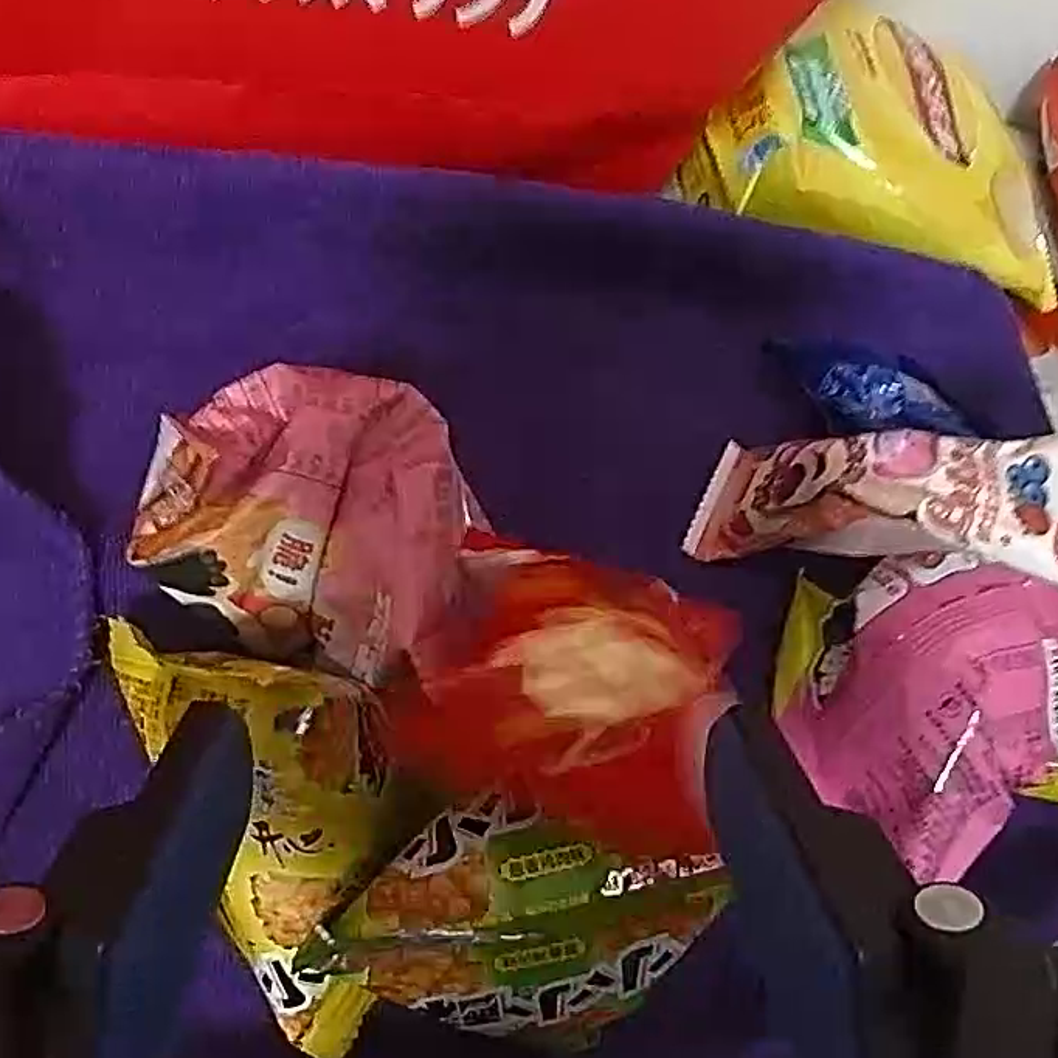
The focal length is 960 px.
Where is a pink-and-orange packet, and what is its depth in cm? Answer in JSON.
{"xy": [311, 520], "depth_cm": 15.7}
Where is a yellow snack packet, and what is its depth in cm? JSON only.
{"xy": [280, 799], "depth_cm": 13.7}
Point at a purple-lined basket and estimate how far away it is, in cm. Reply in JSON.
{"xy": [342, 272], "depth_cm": 22.6}
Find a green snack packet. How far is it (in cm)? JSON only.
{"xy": [543, 923], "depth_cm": 13.3}
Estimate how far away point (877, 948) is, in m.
0.070
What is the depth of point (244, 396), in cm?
16.4
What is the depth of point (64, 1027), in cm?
6.2
